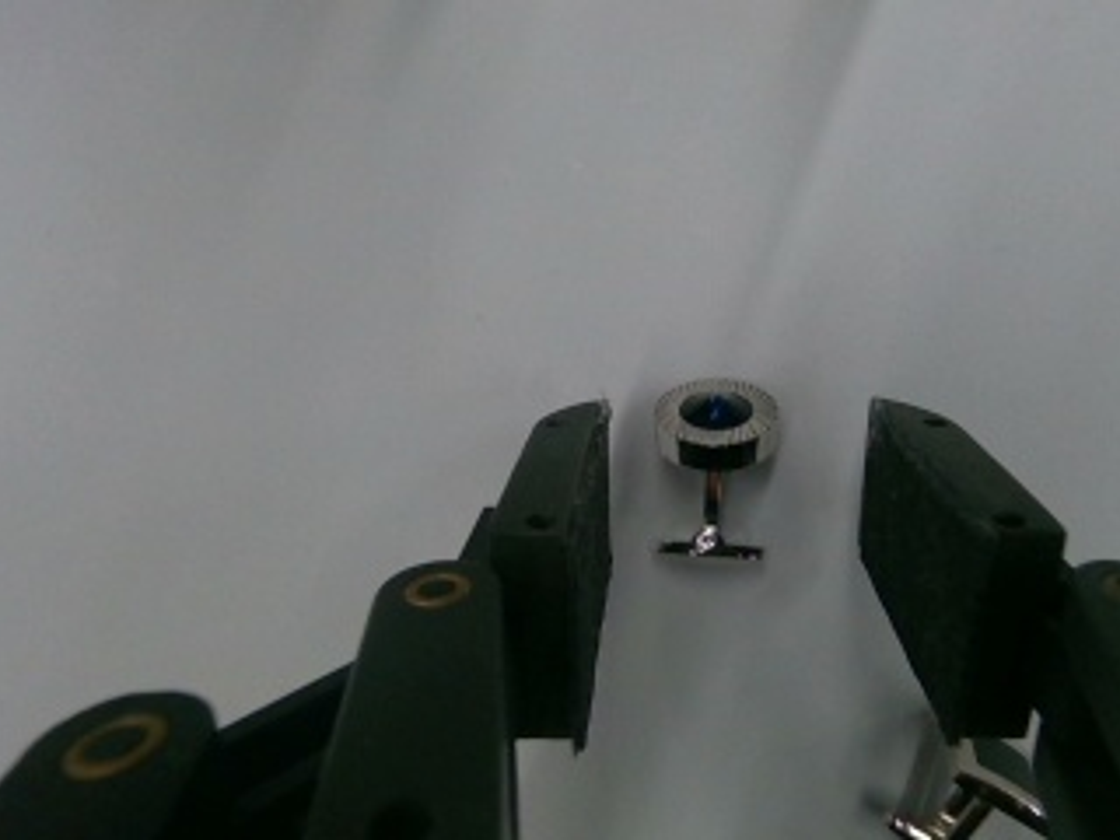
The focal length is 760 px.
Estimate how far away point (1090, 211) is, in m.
0.120
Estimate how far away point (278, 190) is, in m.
0.129
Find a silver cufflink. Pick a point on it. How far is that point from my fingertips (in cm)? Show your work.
Where the fingertips would meet: pixel (723, 470), depth ≈ 11.4 cm
Silver cufflink: pixel (715, 414), depth ≈ 11.8 cm
Ahead = object depth − fingertip depth = 11.8 − 11.4 = 0.4 cm
Right of the fingertips ≈ -0.1 cm
Down from the fingertips ≈ -0.8 cm
Distance = √(ahead² + right² + down²) = √(0.4² + (-0.1)² + (-0.8)²) = 0.9 cm
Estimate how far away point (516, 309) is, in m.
0.125
